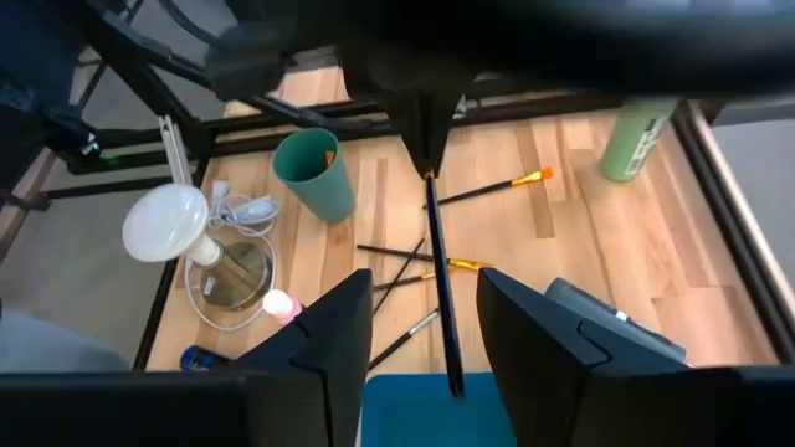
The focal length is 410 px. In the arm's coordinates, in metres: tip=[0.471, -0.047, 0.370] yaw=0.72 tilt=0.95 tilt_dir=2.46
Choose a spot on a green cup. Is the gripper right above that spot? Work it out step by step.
Green cup: pixel (316, 180)
Going straight down, the gripper lands at: (489, 429)
Offset right in the picture ≈ -0.171 m
Offset up in the picture ≈ 0.263 m
Picture right, in the arm's axes = (cos(yaw), sin(yaw)) = (cos(0.72), sin(0.72)) = (0.752, 0.659)
Picture up, in the arm's axes = (-sin(yaw), cos(yaw)) = (-0.659, 0.752)
Move = offset right * picture right + offset up * picture up = -0.171 * (0.752, 0.659) + 0.263 * (-0.659, 0.752) = (-0.302, 0.085) m
New position = tip + move = (0.471, -0.047) + (-0.302, 0.085) = (0.169, 0.038) m
Length of the move = sqrt((-0.302)^2 + 0.085^2) = 0.314 m
Lined up (within 0.02 m)? 0.314 >= 0.02, so no
